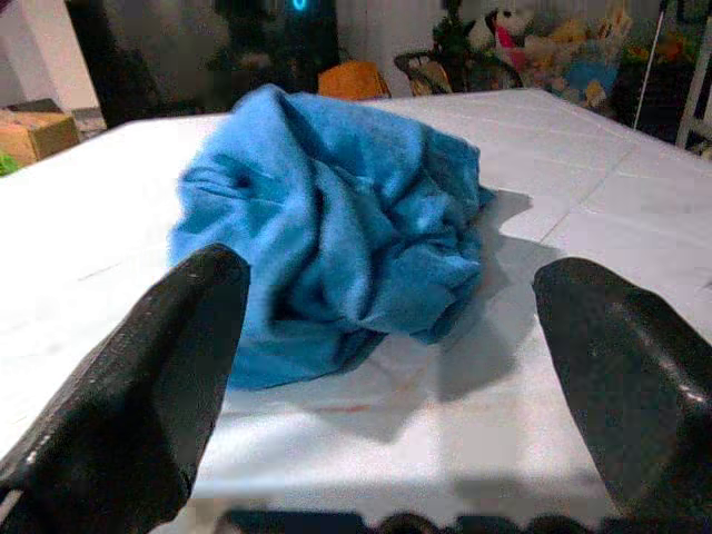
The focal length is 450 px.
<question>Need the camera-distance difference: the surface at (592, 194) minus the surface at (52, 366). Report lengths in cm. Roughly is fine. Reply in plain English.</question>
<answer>The surface at (592, 194) is farther by 14cm.</answer>
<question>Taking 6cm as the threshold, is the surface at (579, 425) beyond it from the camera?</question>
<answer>yes</answer>
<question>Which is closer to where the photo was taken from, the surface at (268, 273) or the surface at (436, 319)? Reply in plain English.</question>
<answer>The surface at (268, 273) is nearer the lens.</answer>
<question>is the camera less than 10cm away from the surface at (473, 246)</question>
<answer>no</answer>
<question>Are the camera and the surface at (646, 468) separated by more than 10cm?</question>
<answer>no</answer>
